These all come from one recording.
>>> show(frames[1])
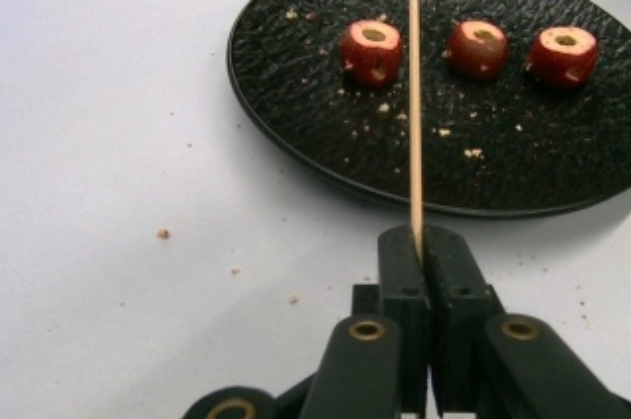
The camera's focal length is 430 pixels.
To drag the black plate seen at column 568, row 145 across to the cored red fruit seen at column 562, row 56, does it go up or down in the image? up
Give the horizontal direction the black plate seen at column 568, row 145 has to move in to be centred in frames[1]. left
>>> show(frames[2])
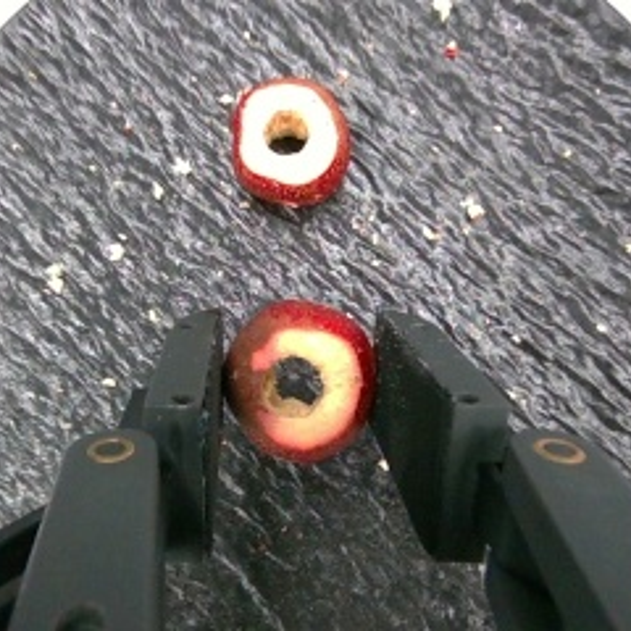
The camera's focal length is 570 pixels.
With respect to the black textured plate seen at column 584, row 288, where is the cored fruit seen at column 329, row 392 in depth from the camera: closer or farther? closer
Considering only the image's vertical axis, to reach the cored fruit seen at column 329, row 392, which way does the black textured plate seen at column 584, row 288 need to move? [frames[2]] down
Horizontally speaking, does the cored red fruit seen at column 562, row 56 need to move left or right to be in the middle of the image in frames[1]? left
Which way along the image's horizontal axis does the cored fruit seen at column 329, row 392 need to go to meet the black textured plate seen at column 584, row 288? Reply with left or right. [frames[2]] right
